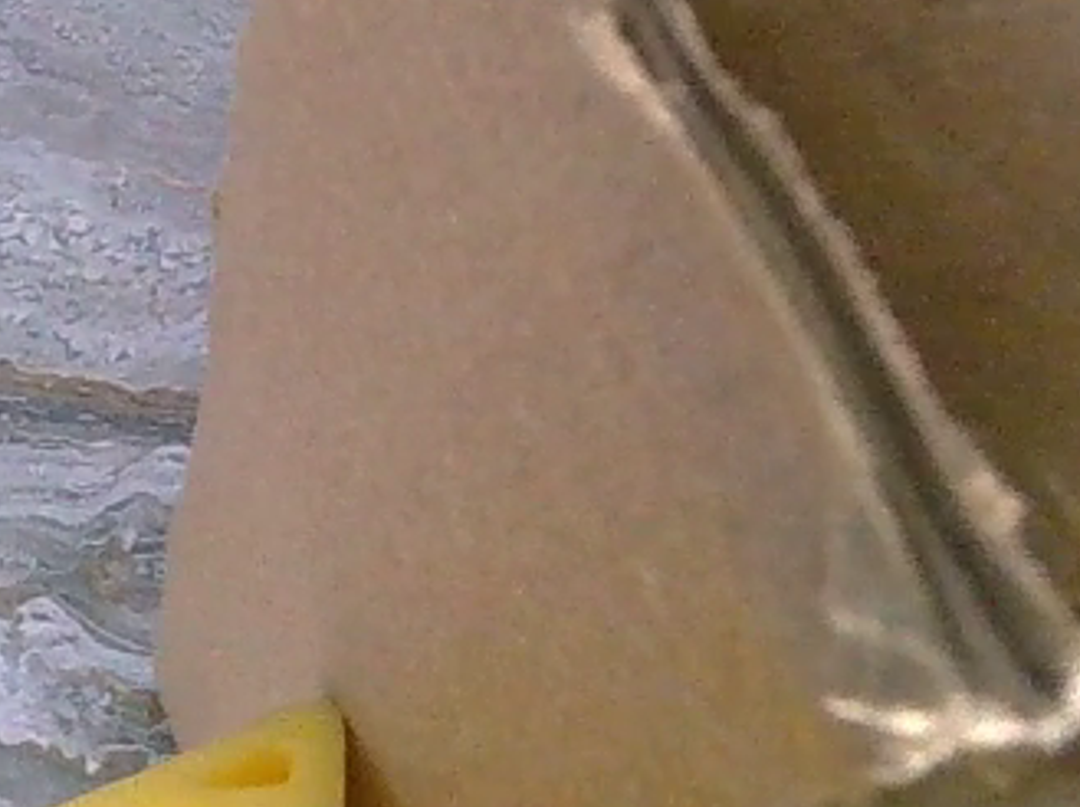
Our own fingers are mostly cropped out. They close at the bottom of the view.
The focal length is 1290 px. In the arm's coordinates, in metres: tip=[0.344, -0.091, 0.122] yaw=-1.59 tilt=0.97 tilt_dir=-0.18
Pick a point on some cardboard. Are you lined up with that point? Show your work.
Cardboard: pixel (740, 234)
Going straight down, the gripper lands at: (428, 778)
Offset right in the image ≈ -0.001 m
Offset up in the image ≈ 0.012 m
Image right, in the arm's axes = (cos(yaw), sin(yaw)) = (cos(-1.59), sin(-1.59)) = (-0.019, -1.000)
Image up, in the arm's axes = (-sin(yaw), cos(yaw)) = (1.000, -0.019)
Move = offset right * image right + offset up * image up = -0.001 * (-0.019, -1.000) + 0.012 * (1.000, -0.019) = (0.012, 0.001) m
New position = tip + move = (0.344, -0.091) + (0.012, 0.001) = (0.356, -0.090) m
Length of the move = sqrt(0.012^2 + 0.001^2) = 0.012 m
Lined up (within 0.02 m)? 0.012 < 0.02, so yes
